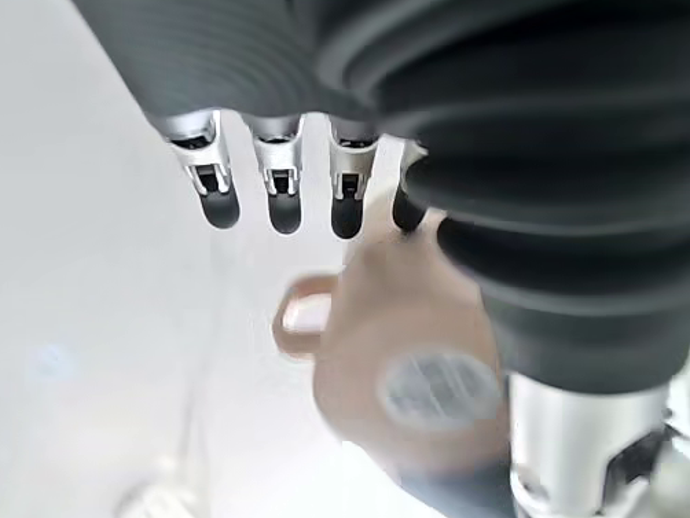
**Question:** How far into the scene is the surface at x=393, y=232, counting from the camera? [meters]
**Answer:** 0.187 m.

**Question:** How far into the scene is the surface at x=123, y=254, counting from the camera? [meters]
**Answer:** 0.697 m.

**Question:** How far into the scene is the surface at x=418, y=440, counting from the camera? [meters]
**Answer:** 0.159 m.

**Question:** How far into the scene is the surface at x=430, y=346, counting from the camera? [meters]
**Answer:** 0.158 m.

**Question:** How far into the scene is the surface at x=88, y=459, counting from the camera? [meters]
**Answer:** 0.584 m.

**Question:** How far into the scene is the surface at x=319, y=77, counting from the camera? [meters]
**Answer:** 0.070 m.

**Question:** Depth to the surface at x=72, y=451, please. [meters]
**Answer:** 0.574 m.

